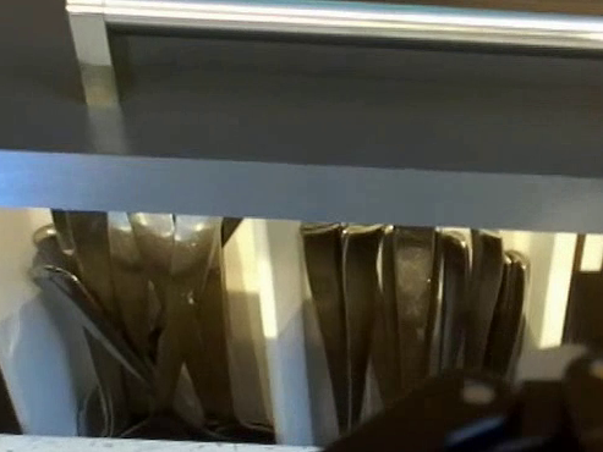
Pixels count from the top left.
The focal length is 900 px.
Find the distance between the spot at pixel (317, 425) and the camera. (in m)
Approx. 0.440 m
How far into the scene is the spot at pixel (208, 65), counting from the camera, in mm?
Approx. 310 mm
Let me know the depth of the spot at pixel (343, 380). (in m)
Approx. 0.438 m
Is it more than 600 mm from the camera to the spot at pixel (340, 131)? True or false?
False
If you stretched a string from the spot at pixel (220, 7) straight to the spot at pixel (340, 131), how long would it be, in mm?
Approx. 50 mm
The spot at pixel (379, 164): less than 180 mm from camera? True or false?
False
